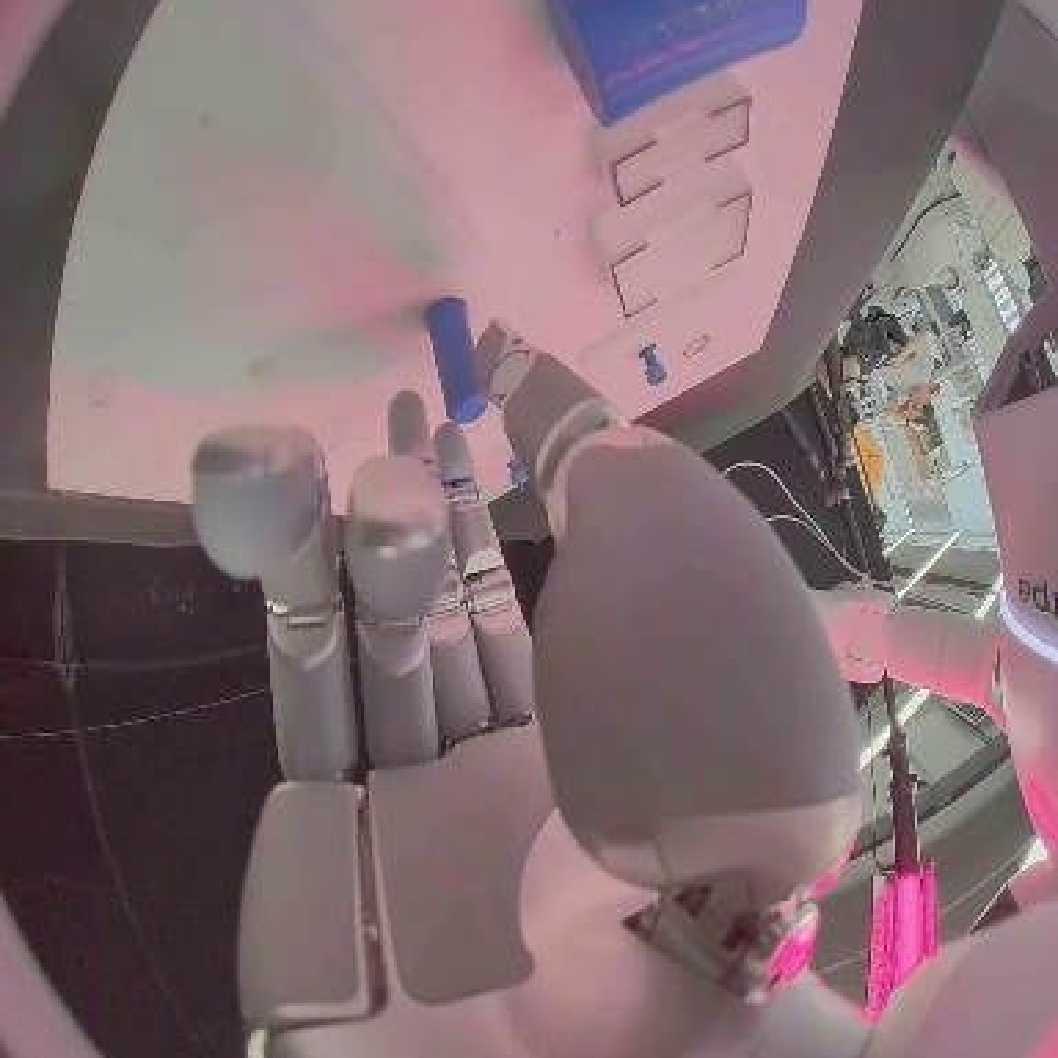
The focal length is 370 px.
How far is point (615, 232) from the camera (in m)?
0.131
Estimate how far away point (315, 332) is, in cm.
12.6
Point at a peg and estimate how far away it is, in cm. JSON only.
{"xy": [455, 356], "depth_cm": 13.1}
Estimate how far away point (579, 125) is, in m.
0.099
